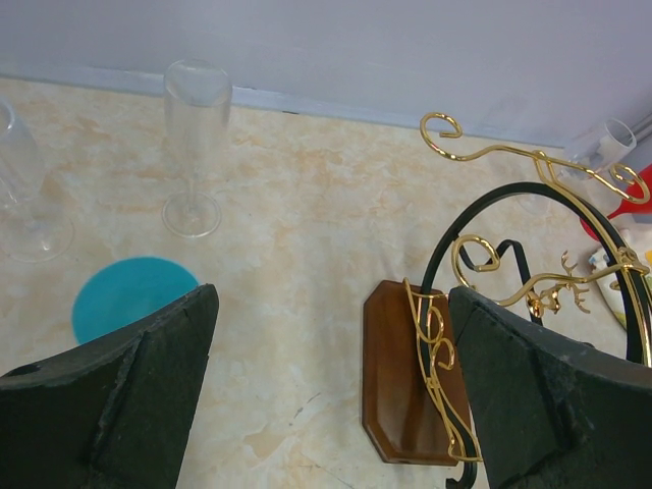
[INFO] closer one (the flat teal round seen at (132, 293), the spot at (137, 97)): the flat teal round seen at (132, 293)
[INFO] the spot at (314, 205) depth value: 56 centimeters
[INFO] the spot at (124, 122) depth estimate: 52 centimeters
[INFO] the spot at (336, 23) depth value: 54 centimeters
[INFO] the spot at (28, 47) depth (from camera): 50 centimeters
